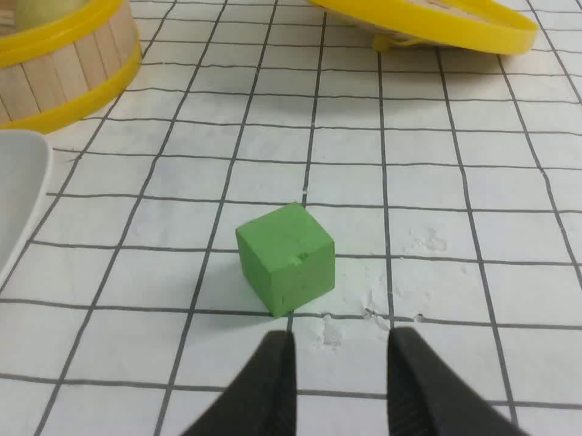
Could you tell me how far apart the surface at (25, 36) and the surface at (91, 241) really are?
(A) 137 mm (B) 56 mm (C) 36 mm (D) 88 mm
(A)
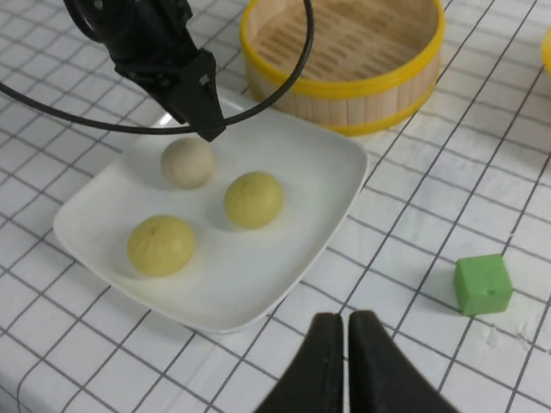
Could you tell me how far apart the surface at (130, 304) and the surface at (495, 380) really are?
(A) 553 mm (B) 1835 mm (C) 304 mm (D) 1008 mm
(C)
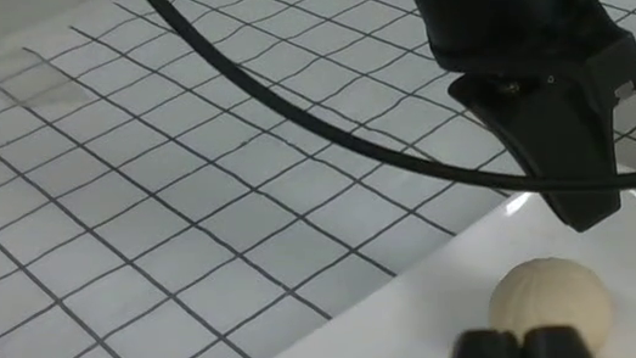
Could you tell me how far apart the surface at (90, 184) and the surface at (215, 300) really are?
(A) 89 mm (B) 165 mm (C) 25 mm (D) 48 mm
(B)
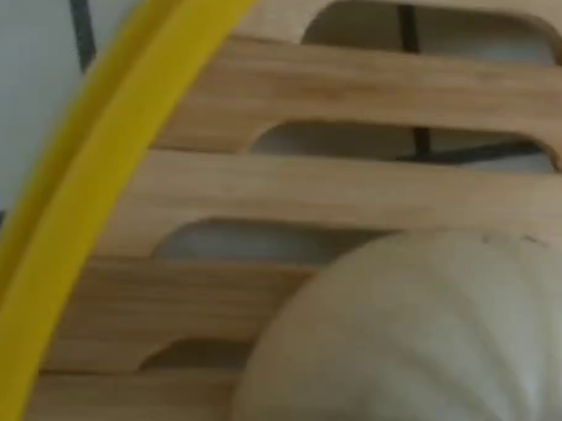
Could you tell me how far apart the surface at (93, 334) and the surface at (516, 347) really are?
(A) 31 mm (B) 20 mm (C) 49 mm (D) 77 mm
(C)
